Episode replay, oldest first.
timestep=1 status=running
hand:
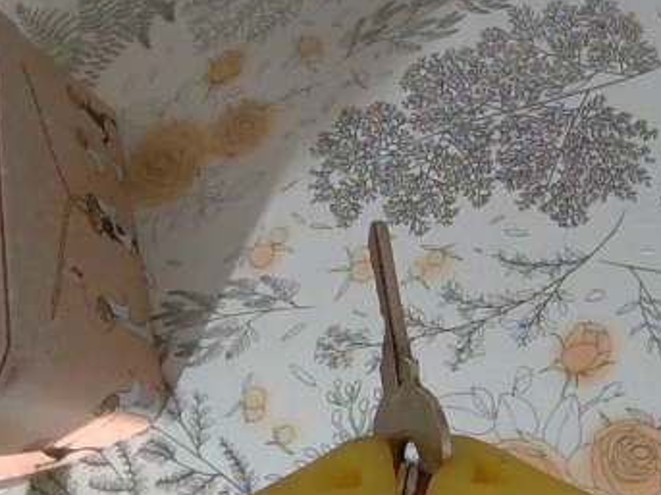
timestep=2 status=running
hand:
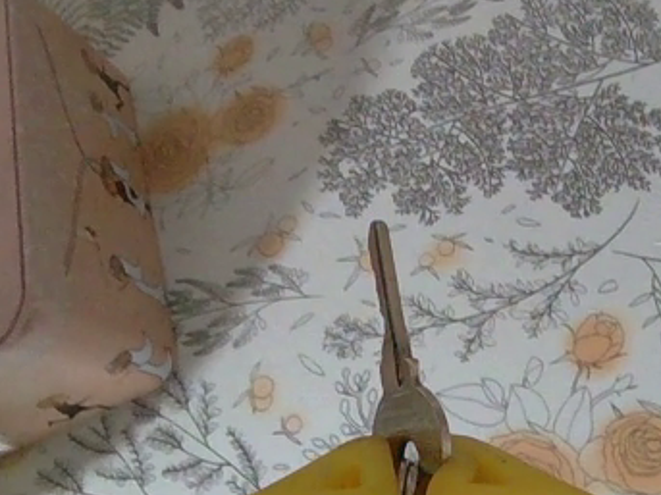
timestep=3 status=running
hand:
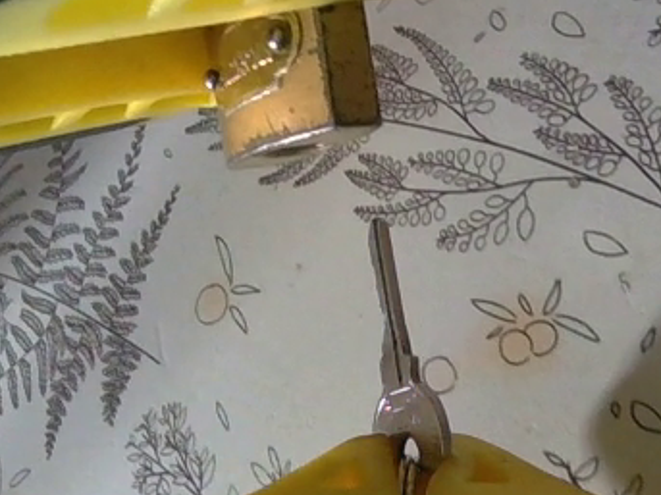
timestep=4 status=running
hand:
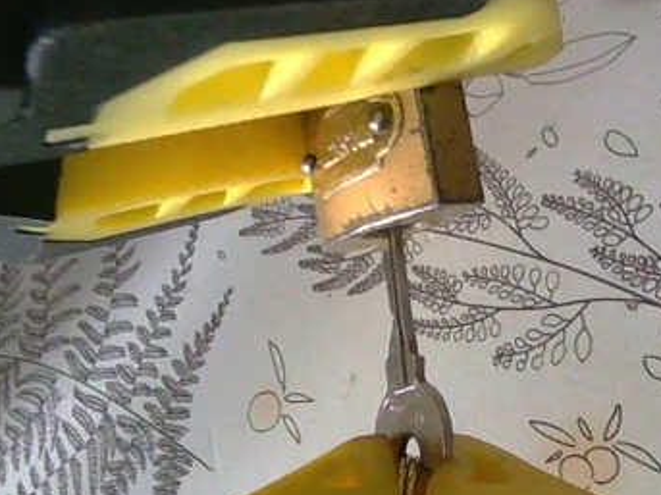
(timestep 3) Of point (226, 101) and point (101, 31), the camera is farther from point (226, 101).
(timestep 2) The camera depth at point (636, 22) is 11.6 inches.
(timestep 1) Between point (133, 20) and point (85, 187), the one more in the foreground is point (85, 187).
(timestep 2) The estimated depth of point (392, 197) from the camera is 12.3 inches.
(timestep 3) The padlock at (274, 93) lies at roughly 3.6 inches from the camera.
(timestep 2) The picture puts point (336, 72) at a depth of 13.6 inches.
